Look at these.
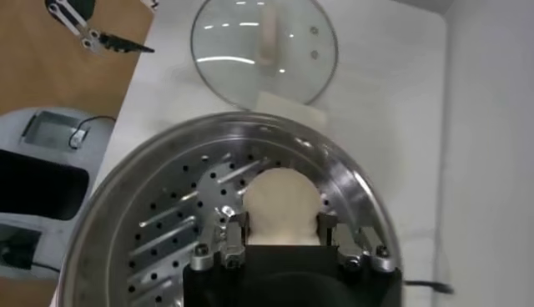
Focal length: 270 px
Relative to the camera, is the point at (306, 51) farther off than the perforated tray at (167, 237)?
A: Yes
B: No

A

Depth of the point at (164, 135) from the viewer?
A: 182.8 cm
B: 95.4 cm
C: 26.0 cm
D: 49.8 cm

C

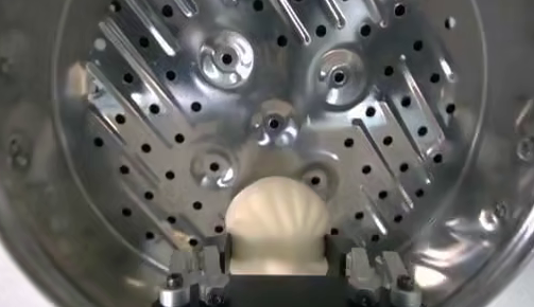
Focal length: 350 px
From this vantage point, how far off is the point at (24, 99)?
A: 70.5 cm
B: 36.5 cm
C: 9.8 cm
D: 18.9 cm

D

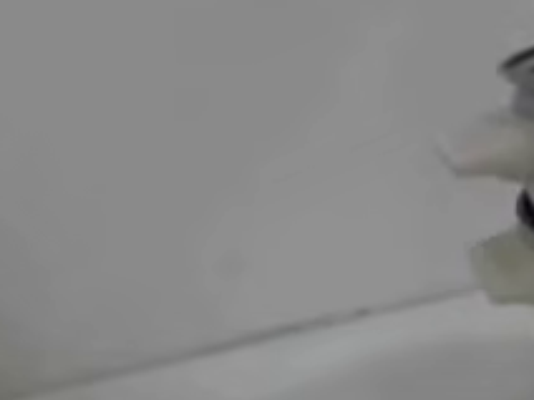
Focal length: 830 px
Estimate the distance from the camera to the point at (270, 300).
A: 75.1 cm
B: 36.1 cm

A

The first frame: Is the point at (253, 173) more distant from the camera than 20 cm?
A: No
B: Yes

B

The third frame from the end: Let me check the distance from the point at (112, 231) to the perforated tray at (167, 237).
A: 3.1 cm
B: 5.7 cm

B

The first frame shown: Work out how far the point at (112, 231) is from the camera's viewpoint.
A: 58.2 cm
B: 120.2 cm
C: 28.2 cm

C

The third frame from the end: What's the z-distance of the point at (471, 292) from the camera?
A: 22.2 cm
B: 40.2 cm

B

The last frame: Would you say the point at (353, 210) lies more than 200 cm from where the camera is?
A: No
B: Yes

A

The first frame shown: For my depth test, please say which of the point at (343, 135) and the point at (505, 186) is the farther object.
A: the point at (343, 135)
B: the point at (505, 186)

A

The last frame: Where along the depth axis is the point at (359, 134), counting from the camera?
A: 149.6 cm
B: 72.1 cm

B

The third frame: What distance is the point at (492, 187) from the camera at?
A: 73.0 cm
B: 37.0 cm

A

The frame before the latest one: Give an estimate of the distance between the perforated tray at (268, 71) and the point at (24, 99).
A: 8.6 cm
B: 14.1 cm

B

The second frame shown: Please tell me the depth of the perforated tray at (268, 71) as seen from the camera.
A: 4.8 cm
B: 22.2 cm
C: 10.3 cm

B

